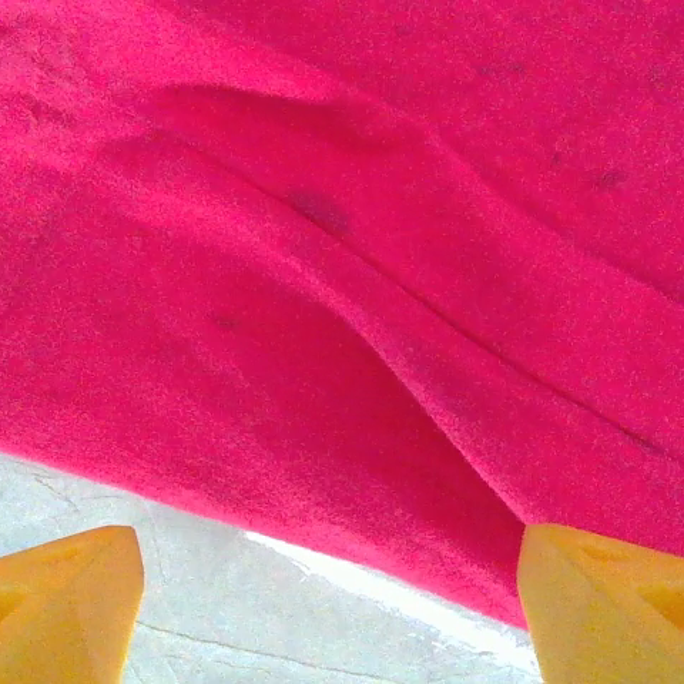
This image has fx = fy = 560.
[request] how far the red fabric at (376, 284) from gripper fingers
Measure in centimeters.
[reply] Approximately 7cm.
